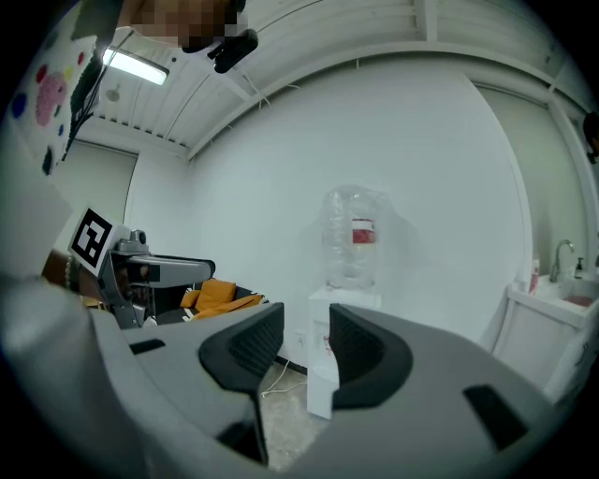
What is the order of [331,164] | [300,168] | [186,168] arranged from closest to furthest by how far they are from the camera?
[331,164], [300,168], [186,168]

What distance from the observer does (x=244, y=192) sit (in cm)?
129.2

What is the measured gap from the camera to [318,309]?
0.549 metres

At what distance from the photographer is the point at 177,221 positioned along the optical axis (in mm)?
2017

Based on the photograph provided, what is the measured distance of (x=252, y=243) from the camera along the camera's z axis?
1182 millimetres

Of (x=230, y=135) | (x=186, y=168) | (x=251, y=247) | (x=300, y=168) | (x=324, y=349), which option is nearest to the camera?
(x=324, y=349)

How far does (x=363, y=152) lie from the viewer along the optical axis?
77.4cm

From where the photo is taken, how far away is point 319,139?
0.932m

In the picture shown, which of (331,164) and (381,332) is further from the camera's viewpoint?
(331,164)

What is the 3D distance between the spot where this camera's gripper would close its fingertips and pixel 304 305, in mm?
900

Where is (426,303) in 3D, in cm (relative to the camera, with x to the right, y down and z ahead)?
(64.2, 35.1, 56.3)

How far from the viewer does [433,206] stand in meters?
0.579

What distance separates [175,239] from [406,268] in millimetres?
3054

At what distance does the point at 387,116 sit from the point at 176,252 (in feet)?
10.501

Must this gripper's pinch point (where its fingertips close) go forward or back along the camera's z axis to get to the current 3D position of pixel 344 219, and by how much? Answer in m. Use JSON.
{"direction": "forward", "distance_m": 0.455}

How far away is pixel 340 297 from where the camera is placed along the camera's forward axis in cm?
55.0

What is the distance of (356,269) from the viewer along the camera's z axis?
0.552m

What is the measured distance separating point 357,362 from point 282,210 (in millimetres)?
1034

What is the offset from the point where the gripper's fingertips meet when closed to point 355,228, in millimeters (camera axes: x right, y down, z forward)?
(211, -84, 436)

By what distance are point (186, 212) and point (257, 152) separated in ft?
6.361

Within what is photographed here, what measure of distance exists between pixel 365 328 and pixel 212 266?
0.169 metres

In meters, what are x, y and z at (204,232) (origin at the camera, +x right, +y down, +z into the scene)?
(-1.329, -0.056, 1.678)

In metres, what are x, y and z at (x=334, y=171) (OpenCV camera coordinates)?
(0.201, -0.422, 0.863)

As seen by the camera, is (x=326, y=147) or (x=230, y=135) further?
(x=230, y=135)

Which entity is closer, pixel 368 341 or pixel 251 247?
pixel 368 341

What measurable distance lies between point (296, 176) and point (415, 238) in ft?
2.844

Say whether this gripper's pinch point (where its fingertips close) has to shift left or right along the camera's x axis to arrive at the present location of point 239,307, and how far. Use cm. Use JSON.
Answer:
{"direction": "left", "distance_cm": 40.0}
